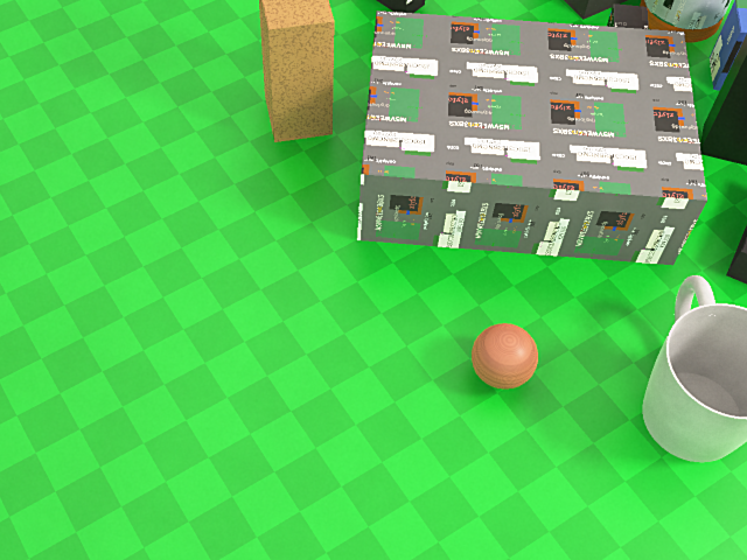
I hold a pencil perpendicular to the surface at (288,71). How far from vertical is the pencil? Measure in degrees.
90°

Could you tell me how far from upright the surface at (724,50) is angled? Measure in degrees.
0°

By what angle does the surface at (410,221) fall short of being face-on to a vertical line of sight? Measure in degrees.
90°

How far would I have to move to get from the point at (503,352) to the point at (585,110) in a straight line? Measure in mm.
188 millimetres

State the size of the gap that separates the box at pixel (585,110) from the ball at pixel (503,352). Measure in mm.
76 millimetres

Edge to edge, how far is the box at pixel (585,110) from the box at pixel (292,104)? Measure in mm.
27 millimetres

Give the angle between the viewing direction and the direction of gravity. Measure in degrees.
33°

